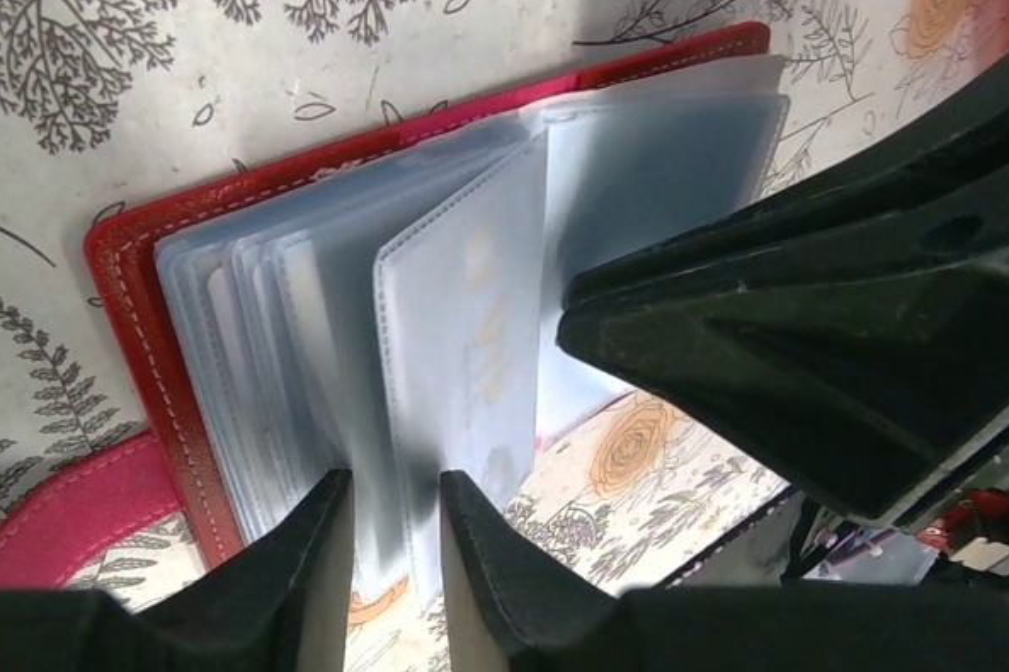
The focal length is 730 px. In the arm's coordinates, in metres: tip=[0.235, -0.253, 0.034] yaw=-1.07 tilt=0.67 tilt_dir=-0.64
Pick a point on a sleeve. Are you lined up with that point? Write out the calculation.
Sleeve: pixel (470, 308)
Going straight down, the gripper lands at: (399, 475)
Error right in the picture ≈ 0.019 m
Error up in the picture ≈ 0.031 m
Picture right, in the arm's axes = (cos(yaw), sin(yaw)) = (cos(-1.07), sin(-1.07)) = (0.480, -0.877)
Picture up, in the arm's axes = (-sin(yaw), cos(yaw)) = (0.877, 0.480)
Move = error right * picture right + error up * picture up = 0.019 * (0.480, -0.877) + 0.031 * (0.877, 0.480) = (0.036, -0.002) m
Goal = tip + move = (0.235, -0.253) + (0.036, -0.002) = (0.271, -0.255) m
Distance to move = sqrt(0.036^2 + (-0.002)^2) = 0.036 m
Lined up (within 0.02 m)? 0.036 >= 0.02, so no
